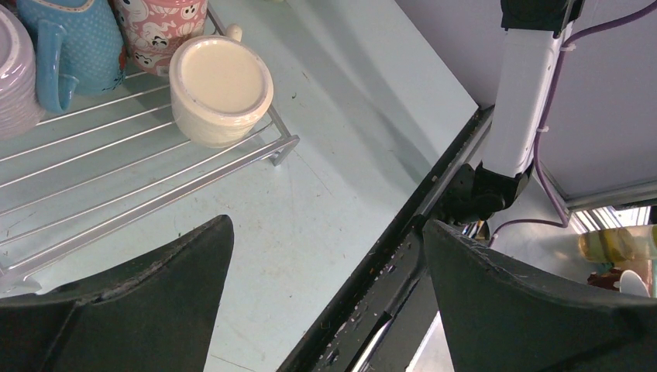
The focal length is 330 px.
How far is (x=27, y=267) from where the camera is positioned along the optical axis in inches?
10.70

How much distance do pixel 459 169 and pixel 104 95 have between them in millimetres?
585

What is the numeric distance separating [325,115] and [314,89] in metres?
0.048

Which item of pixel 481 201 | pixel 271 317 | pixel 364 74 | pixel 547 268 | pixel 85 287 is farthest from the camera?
pixel 547 268

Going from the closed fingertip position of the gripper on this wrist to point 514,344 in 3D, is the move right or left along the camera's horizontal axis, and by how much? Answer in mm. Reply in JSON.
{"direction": "right", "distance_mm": 44}

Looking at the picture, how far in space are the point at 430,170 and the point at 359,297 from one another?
10.74 inches

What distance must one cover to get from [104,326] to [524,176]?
20.51 inches

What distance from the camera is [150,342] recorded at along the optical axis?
3.25 inches

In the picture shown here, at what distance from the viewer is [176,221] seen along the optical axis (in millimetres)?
397

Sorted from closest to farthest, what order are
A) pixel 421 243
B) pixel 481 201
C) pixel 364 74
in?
1. pixel 481 201
2. pixel 421 243
3. pixel 364 74

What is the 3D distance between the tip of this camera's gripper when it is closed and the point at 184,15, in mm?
283

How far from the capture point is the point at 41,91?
0.285 m

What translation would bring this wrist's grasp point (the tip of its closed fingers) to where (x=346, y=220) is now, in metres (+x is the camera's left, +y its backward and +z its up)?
(-0.026, -0.355, -0.032)

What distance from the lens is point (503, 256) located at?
3.84 inches

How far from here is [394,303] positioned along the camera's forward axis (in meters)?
0.500

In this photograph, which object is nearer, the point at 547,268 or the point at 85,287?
the point at 85,287

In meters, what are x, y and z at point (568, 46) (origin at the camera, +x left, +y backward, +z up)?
(-0.276, -0.383, 0.163)

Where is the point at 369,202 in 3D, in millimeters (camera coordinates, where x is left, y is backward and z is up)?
(-62, -533, -24)

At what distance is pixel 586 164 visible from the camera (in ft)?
2.399

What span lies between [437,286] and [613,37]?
0.689 meters

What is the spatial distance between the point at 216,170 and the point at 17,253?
0.204m

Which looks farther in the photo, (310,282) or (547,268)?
(547,268)

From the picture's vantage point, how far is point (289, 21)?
1.823ft

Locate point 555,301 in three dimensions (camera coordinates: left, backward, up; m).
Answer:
(-0.042, -0.062, -0.022)

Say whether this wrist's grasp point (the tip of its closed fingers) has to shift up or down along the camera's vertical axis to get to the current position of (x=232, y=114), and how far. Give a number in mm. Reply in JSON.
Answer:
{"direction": "up", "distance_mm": 90}

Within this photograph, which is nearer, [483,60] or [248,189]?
[248,189]

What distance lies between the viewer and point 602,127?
2.184 ft
